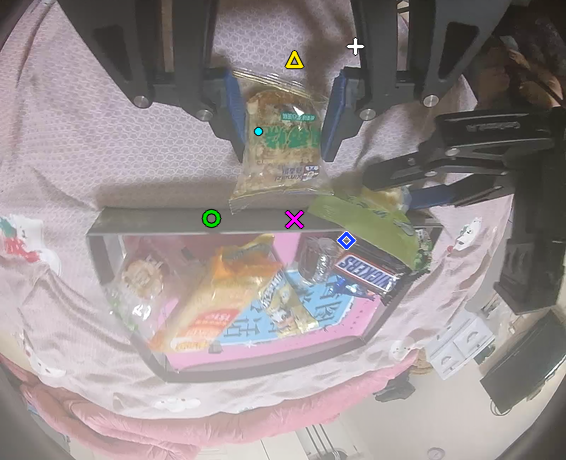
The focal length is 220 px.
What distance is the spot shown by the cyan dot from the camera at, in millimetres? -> 101
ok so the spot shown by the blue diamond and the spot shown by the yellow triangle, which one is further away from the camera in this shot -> spot shown by the blue diamond
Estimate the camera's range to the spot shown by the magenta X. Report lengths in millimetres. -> 134
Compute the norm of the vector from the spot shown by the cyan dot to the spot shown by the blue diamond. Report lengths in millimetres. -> 113
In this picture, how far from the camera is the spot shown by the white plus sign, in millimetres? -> 104
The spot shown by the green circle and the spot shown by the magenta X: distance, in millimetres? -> 50
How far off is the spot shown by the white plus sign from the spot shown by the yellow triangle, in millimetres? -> 45
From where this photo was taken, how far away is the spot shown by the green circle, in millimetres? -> 116
